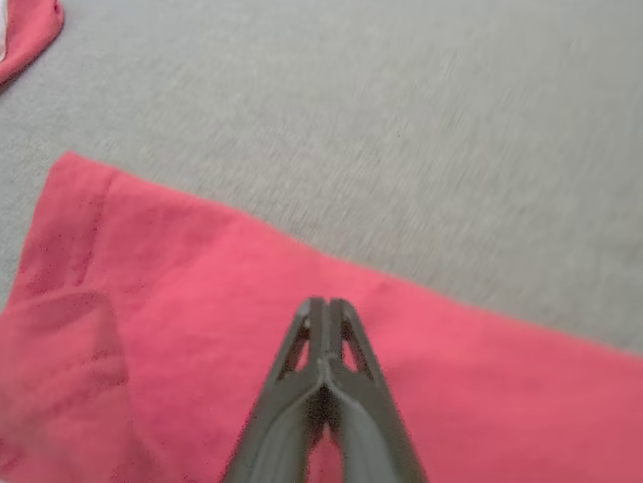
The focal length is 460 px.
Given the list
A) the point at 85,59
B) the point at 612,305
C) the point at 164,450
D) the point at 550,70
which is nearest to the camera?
the point at 164,450

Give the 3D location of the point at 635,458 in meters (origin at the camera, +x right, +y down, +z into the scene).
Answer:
(0.088, 0.060, 0.124)

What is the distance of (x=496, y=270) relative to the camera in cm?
16.9

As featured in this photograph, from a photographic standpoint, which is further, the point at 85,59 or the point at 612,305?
the point at 85,59

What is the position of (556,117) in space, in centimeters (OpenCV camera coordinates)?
(10.5, -5.5, 21.0)

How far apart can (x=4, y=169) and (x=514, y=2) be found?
30.3cm

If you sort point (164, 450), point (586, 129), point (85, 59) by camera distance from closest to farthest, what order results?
1. point (164, 450)
2. point (586, 129)
3. point (85, 59)

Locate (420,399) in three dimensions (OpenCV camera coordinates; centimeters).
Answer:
(3.0, 4.8, 13.7)

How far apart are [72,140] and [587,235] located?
25.9cm

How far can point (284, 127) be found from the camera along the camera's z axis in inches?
9.27

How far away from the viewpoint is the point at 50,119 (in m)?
0.28

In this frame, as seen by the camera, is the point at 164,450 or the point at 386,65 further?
the point at 386,65

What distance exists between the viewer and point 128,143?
0.25 meters

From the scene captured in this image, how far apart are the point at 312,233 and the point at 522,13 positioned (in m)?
0.18

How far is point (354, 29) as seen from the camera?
278 millimetres

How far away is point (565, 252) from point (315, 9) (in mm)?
218

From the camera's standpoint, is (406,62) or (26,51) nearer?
(406,62)

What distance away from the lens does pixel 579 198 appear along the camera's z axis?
181 mm

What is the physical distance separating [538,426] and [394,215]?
94 mm

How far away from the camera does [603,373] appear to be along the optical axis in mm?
139

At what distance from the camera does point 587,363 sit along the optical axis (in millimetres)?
141

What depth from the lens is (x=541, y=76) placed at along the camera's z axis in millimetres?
228

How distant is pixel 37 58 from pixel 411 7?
254 mm
